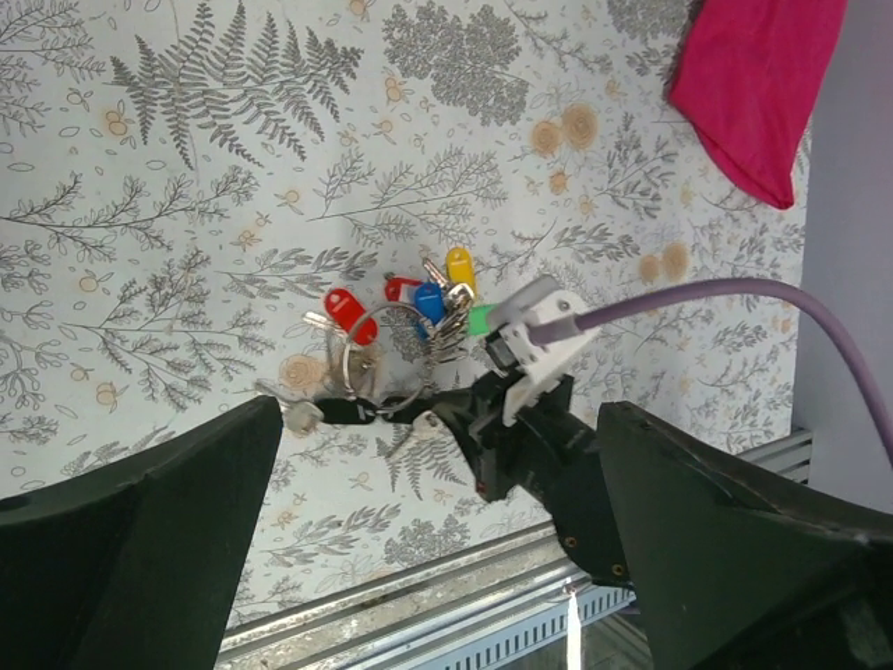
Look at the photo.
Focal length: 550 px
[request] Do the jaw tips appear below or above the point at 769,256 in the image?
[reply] Below.
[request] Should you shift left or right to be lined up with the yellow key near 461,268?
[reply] Right.
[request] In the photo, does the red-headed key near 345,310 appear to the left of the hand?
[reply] Yes.
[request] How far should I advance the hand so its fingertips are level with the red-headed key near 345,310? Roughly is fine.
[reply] 19 centimeters.
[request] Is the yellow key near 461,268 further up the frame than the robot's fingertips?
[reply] Yes.
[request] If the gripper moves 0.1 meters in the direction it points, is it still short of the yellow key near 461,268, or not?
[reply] Yes.
